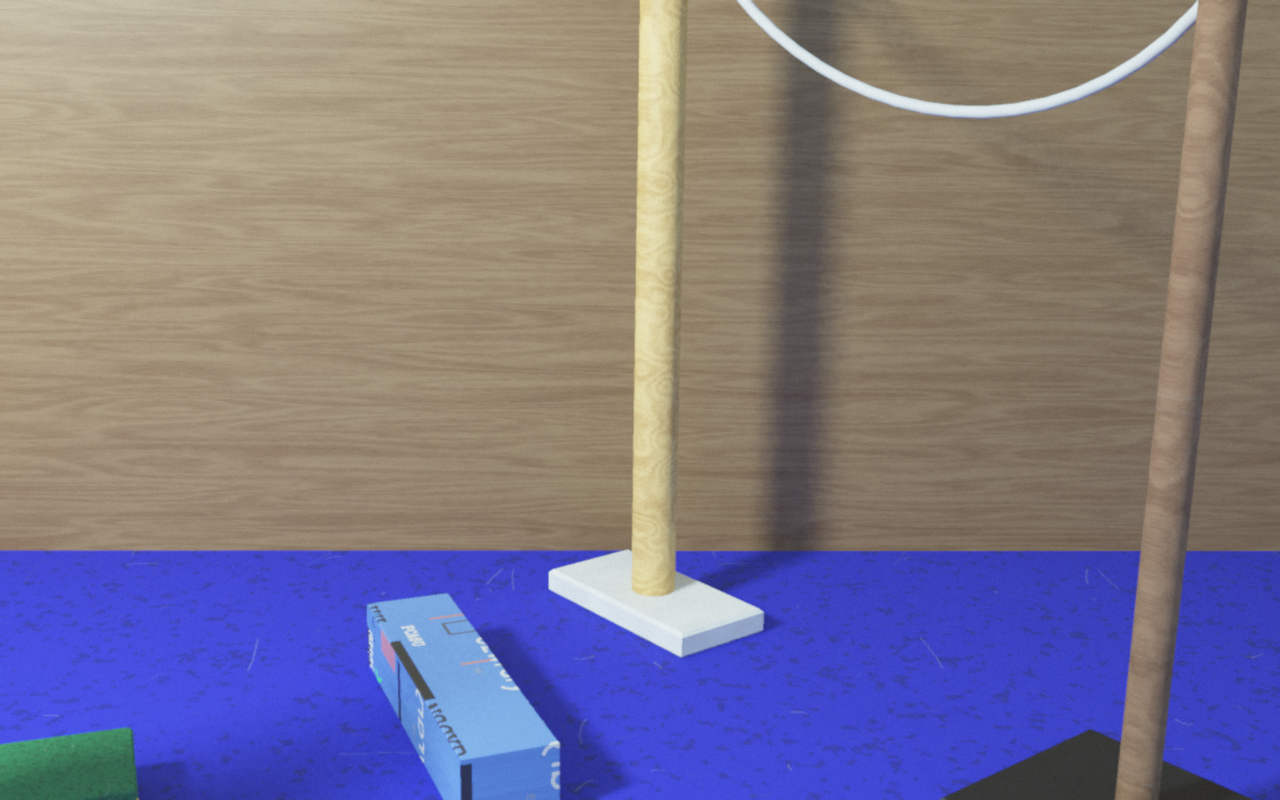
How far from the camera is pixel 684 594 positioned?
0.908 m

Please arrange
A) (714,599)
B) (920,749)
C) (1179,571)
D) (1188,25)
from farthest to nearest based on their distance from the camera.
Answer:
(714,599)
(920,749)
(1179,571)
(1188,25)

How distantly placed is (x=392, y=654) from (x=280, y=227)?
31.2cm

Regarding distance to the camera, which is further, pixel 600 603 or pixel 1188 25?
pixel 600 603

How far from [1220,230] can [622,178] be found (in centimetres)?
43.7

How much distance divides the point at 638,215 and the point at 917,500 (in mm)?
300

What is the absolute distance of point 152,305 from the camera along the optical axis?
967 millimetres

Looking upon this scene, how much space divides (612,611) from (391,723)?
170 mm

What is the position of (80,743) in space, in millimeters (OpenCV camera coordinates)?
(-251, 154, 690)

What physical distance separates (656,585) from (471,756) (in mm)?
253

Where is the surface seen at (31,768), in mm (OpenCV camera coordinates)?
(-264, 160, 667)

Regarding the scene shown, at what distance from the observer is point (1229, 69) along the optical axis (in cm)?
58.0

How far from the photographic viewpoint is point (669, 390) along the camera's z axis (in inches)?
34.44

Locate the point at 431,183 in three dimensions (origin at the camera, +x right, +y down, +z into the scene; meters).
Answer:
(-0.129, -0.134, 0.955)

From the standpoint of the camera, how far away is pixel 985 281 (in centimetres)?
98.5

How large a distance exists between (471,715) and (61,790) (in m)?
0.177

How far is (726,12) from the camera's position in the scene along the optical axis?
936mm

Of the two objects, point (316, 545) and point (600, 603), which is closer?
point (600, 603)

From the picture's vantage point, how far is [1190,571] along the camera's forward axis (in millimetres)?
1000

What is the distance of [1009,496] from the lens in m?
1.022

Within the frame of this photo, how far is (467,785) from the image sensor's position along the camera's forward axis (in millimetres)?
670

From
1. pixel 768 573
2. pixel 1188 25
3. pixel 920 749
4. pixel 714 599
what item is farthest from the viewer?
pixel 768 573

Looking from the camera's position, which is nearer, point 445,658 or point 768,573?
point 445,658
